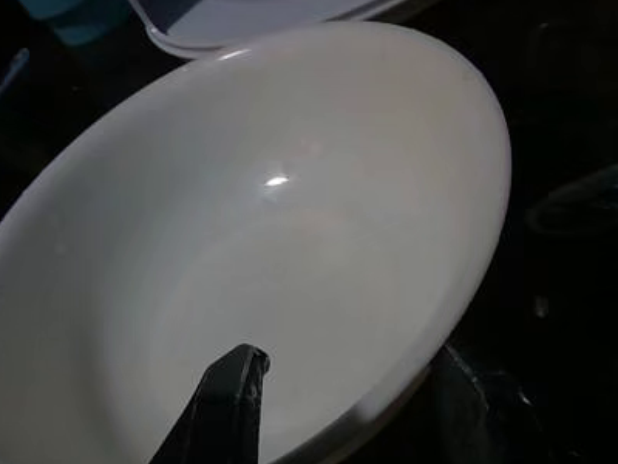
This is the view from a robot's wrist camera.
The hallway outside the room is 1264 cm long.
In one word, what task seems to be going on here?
Grasping
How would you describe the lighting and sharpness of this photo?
Dim and slightly blurry
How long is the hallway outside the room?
The hallway outside the room is 1264 cm long.
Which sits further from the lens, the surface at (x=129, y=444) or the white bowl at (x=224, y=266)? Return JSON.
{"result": "white bowl at (x=224, y=266)"}
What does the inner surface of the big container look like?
It is smooth, plain and shiny, with a small bright glint of light on it.
